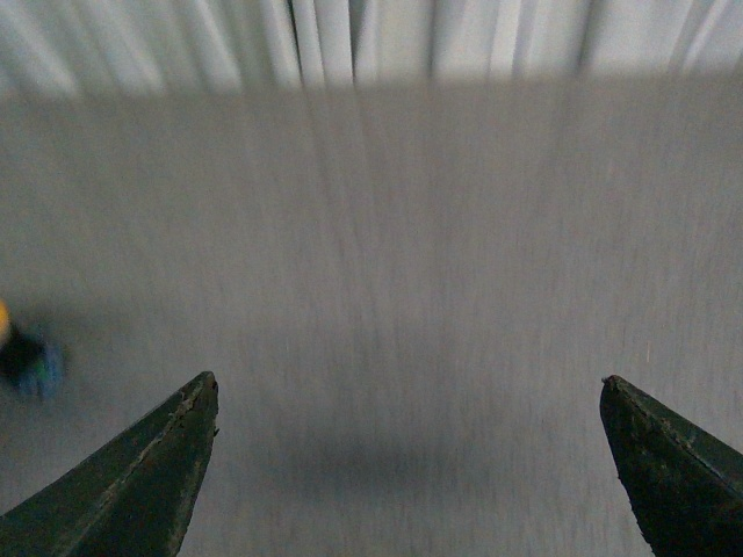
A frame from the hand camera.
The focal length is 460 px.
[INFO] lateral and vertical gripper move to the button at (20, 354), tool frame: Left by 27 cm, down by 15 cm.
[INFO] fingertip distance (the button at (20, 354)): 36 cm.
